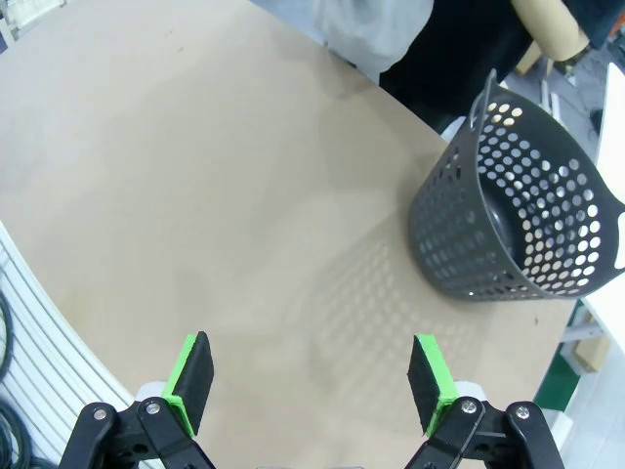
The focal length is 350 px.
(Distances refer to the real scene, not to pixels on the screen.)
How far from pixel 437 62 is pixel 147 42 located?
0.51 m

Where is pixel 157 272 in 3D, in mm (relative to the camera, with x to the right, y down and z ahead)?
(-195, 35, 413)

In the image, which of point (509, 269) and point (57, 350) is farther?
point (57, 350)

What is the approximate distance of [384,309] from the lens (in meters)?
0.46

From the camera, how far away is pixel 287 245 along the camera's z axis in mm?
456

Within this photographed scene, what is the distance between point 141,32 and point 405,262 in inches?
23.91

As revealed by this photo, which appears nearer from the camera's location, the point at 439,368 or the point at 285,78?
the point at 439,368

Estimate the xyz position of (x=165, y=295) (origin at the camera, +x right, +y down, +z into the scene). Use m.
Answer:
(-0.182, 0.063, 0.407)

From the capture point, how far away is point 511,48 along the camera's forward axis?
0.44m

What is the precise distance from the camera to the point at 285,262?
1.472 feet

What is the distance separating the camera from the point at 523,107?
370 millimetres

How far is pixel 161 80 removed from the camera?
49.0 cm

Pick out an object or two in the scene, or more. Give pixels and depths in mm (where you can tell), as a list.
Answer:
- basket (518, 216): 510 mm
- grey fabric (376, 29)

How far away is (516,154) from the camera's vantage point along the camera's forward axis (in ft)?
1.44

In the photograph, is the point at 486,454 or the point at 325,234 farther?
the point at 325,234

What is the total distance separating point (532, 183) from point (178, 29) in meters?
0.65

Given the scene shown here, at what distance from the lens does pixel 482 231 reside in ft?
1.01

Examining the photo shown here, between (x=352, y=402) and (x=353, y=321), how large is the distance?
0.341 feet
